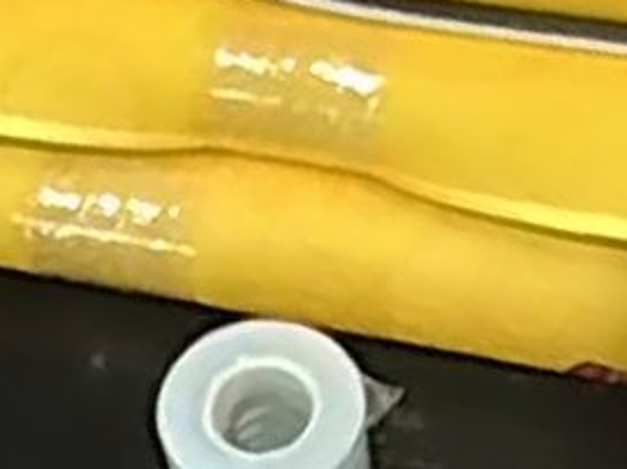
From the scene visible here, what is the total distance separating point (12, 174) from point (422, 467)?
180 millimetres

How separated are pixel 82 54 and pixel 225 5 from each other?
0.054 meters

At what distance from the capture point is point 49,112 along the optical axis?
0.634 metres

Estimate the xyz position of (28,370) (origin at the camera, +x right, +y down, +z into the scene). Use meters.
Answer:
(-0.111, 0.053, 0.698)

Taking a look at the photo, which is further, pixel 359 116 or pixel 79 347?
pixel 79 347

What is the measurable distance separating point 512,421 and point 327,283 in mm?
82

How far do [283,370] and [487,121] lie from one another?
4.19 inches

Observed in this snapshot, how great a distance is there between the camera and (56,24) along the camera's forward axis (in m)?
0.630

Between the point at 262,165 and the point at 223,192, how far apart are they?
18 millimetres

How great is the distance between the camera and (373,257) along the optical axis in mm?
621

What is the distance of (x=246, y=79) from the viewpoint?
0.623 meters

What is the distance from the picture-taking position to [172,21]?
2.048 ft

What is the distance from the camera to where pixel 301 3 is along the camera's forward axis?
0.613m

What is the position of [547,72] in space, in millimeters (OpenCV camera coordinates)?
(77, -53, 589)

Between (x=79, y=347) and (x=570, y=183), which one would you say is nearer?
(x=570, y=183)

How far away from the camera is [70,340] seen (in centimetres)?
69.3

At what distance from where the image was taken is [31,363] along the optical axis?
0.697 meters

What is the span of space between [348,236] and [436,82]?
64 mm

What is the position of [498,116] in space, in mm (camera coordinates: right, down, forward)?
(61, -39, 592)

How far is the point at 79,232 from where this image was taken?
2.132ft
